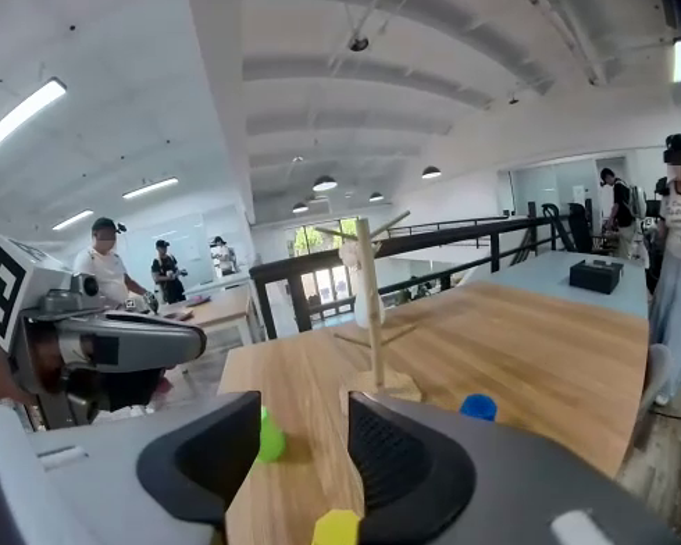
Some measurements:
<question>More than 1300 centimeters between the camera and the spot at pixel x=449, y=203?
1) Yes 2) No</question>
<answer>2) No</answer>
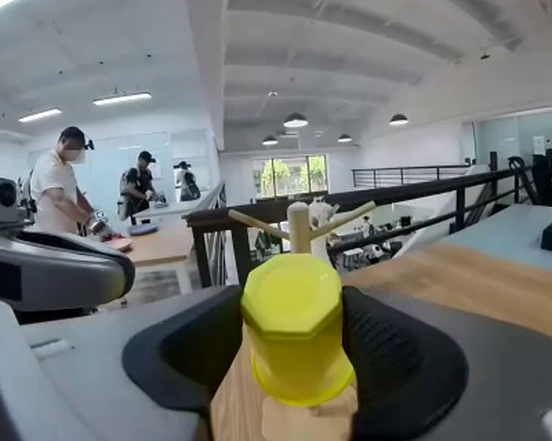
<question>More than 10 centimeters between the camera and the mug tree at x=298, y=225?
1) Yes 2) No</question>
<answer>1) Yes</answer>
